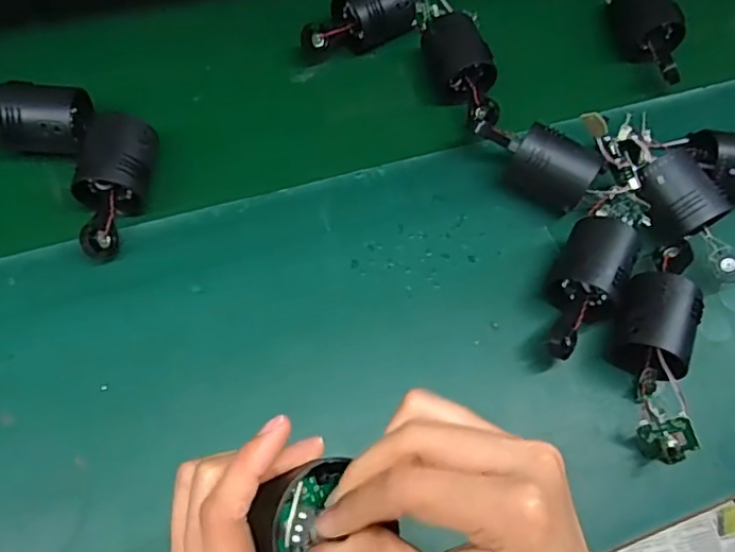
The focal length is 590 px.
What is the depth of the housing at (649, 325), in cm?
44.6
